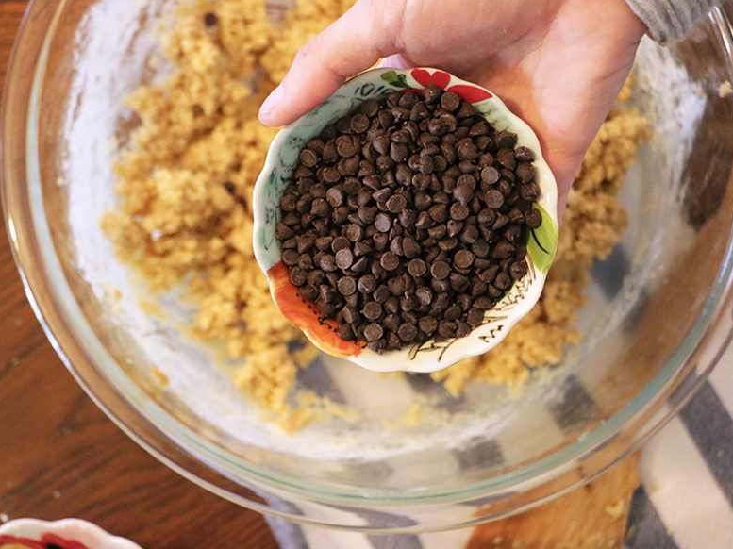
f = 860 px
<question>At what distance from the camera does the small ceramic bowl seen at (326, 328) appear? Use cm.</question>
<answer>Looks like 29.7 cm.</answer>
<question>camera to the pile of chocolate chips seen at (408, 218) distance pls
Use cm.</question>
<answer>Roughly 28.8 cm.</answer>
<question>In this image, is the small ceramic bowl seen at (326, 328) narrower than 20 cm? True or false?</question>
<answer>True</answer>
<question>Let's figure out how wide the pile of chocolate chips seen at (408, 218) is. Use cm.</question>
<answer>About 8.8 cm, judging by the image.</answer>
